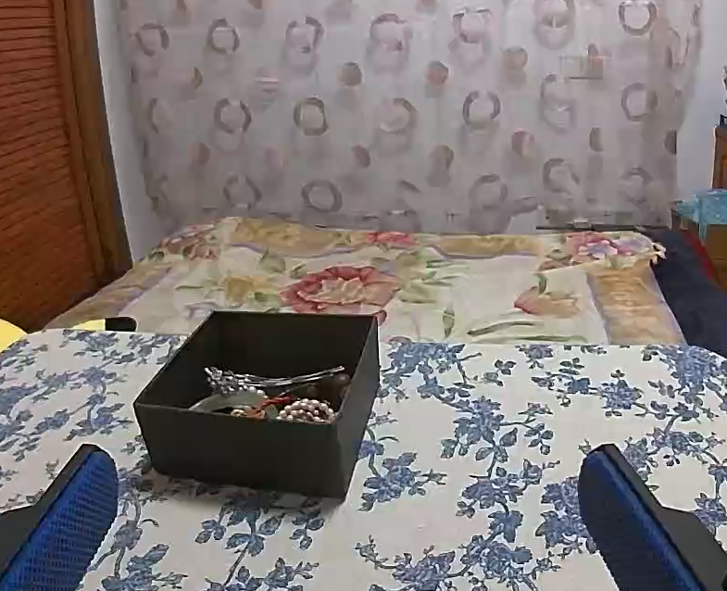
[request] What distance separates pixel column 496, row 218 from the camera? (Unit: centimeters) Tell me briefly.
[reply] From the viewpoint of this photo, pixel column 496, row 218 is 218 cm away.
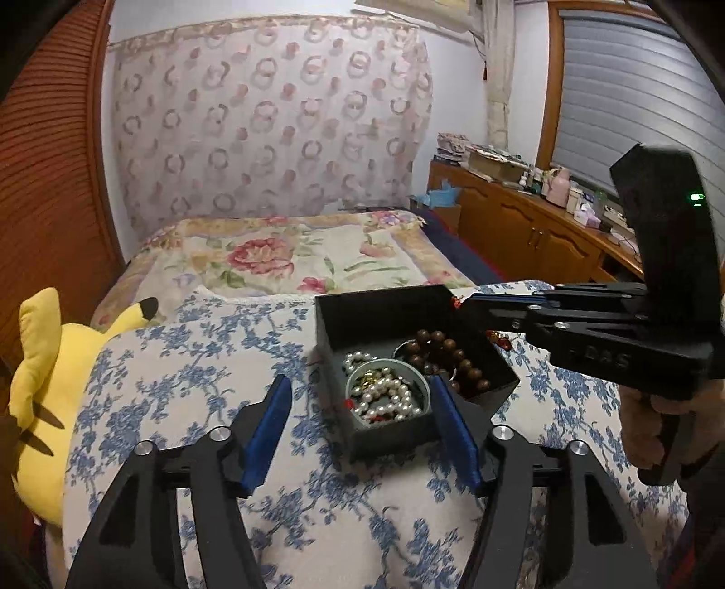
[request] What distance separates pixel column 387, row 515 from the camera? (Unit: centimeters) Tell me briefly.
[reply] From the viewpoint of this photo, pixel column 387, row 515 is 15 cm away.
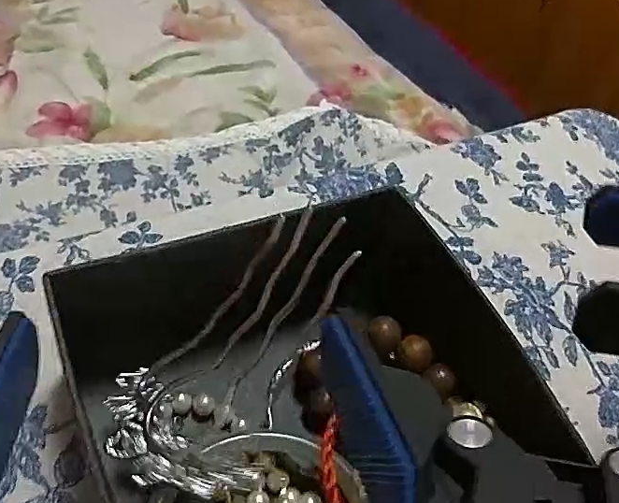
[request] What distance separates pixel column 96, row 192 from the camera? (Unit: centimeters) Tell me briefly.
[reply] From the viewpoint of this photo, pixel column 96, row 192 is 60 cm away.
